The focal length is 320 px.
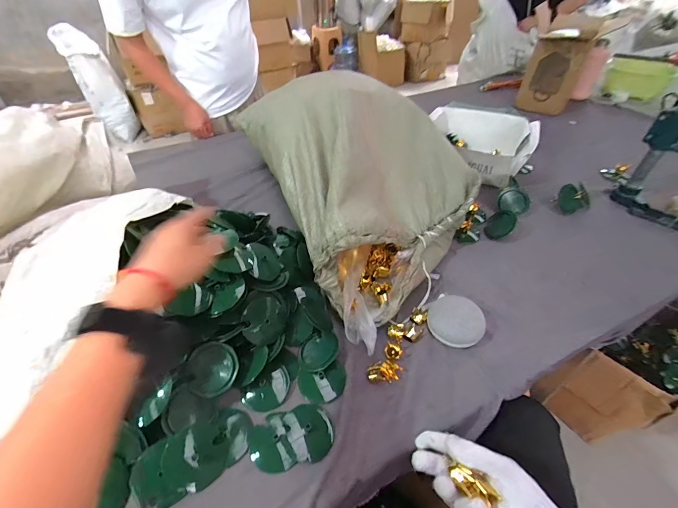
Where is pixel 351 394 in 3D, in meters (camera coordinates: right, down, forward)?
(0.019, 0.218, 0.488)

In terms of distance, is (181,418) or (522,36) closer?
(181,418)

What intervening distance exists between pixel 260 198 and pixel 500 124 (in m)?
0.76

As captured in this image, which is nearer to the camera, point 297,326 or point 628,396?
point 297,326

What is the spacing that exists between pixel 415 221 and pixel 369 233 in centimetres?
15.1

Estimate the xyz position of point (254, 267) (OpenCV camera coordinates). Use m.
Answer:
(-0.161, 0.026, 0.604)

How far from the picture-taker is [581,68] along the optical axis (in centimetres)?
116.5

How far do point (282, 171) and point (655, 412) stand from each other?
48.12 inches

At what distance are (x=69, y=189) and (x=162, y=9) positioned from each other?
0.68 meters

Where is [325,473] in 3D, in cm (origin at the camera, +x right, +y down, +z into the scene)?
(-1.8, 29.1, 41.8)

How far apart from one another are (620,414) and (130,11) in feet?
6.15

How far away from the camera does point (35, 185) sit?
0.53m

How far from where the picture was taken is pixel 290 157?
0.69 metres

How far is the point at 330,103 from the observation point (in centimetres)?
71.0

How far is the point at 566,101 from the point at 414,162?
1069 mm

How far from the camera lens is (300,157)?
69.0cm

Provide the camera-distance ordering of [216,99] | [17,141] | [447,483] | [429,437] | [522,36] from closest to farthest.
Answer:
[447,483], [429,437], [17,141], [216,99], [522,36]

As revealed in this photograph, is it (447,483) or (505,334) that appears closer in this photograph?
(447,483)

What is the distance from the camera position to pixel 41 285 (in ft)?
1.45

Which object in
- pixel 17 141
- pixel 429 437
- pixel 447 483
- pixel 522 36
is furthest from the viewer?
pixel 522 36

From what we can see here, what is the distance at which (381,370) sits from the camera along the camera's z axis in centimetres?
50.6

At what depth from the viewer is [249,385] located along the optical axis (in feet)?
1.65

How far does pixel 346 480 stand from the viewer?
16.34 inches
